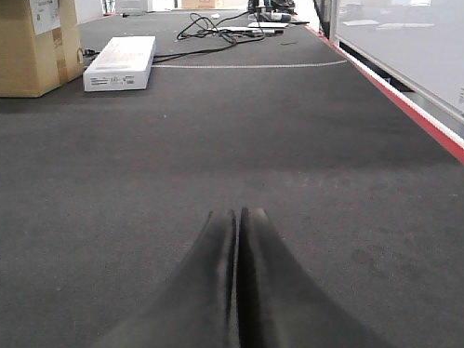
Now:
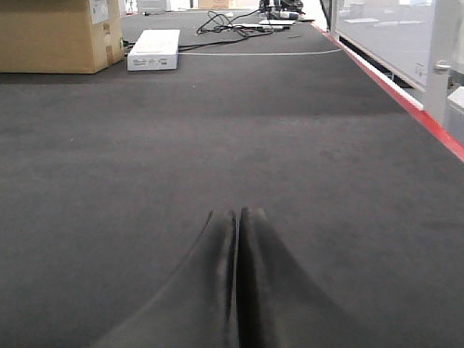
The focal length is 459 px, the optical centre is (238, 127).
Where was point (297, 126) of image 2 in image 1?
[307, 189]
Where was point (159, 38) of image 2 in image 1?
[127, 49]
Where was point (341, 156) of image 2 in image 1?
[387, 261]
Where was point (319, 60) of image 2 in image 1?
[322, 76]
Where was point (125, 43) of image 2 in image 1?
[88, 53]
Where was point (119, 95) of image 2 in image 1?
[63, 132]
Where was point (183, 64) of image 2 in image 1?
[156, 82]
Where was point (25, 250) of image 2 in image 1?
out of view
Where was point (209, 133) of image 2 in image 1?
[178, 206]
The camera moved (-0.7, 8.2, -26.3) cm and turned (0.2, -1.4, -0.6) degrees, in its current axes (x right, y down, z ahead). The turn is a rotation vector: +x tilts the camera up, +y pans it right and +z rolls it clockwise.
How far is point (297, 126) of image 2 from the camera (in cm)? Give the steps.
In image 1: (307, 189)
Lens distortion: small
Without the rotation = (307, 189) rotated by (-0.2, 1.4, 0.6) degrees = (318, 192)
Parallax in y = 192 - 126 = 66 px
Pixels from centre = 192 - 127 = 65 px
Depth = (focal length × move down - pixels from centre × move ahead) / parallax = (459 × 8.2 - 65 × (-26.3)) / 66 = (3763.8 - (-1709.5)) / 66 = 5473.3 / 66 = 82.9 cm
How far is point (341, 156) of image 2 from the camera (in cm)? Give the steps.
In image 1: (387, 261)
Lens distortion: small
Without the rotation = (387, 261) rotated by (-0.2, 1.4, 0.6) degrees = (398, 265)
Parallax in y = 265 - 156 = 109 px
Pixels from centre = 265 - 127 = 138 px
Depth = (focal length × move down - pixels from centre × move ahead) / parallax = (459 × 8.2 - 138 × (-26.3)) / 109 = (3763.8 - (-3629.4)) / 109 = 7393.2 / 109 = 67.8 cm
